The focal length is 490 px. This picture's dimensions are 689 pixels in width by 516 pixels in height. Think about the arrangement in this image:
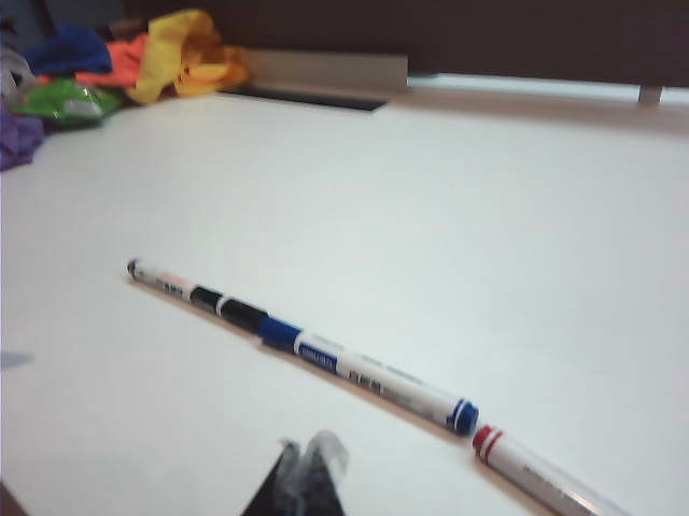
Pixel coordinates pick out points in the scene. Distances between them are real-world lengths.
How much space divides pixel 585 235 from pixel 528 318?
112 millimetres

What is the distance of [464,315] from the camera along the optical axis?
316 millimetres

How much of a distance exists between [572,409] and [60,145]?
0.760 meters

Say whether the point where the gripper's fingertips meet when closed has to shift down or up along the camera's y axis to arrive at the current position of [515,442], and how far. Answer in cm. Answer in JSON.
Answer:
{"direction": "down", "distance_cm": 4.6}

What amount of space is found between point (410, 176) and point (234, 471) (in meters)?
0.345

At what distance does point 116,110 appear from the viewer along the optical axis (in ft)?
2.827

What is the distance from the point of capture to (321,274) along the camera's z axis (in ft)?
1.222

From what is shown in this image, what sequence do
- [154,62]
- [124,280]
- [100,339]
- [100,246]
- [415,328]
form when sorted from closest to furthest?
[415,328]
[100,339]
[124,280]
[100,246]
[154,62]

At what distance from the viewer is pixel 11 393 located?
0.299 meters

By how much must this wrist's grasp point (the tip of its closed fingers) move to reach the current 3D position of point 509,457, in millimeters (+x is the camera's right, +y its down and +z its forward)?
(79, 51, 120)

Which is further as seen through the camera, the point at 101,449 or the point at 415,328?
the point at 415,328

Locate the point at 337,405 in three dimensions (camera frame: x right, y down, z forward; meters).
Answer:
(-0.007, 0.081, 0.265)

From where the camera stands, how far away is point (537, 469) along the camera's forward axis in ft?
0.685

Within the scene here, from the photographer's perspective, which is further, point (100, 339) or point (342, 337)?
point (100, 339)

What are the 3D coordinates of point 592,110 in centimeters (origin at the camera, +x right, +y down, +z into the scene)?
(29.6, -17.9, 60.2)

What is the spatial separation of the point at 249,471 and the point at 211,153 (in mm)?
473

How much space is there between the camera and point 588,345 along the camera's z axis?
0.283 metres

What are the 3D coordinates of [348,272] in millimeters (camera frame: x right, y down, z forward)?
(-2, 12, 371)

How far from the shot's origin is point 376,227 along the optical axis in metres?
0.424

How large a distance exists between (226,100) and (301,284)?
1.910 ft

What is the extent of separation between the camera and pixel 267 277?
14.80 inches

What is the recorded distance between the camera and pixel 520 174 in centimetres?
47.8

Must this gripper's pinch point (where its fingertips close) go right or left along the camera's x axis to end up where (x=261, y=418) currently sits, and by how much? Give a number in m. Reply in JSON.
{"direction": "left", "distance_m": 0.039}

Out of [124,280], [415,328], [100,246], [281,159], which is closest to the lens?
[415,328]

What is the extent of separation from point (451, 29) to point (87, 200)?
52.5cm

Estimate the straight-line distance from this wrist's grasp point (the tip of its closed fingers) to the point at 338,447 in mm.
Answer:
158

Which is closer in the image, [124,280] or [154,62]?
[124,280]
